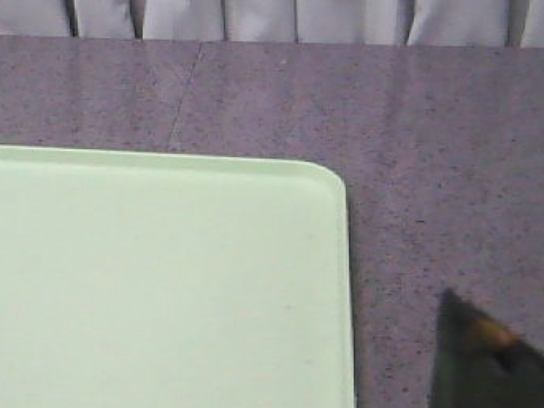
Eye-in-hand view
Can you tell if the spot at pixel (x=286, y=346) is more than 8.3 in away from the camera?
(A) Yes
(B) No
A
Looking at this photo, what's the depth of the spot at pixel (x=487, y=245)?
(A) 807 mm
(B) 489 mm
B
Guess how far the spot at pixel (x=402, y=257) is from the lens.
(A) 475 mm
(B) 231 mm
A
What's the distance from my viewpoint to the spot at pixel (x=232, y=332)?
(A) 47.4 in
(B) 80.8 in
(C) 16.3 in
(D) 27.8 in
C
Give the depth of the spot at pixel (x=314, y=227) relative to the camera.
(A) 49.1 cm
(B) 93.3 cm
A
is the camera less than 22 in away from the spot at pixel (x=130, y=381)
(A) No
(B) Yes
B
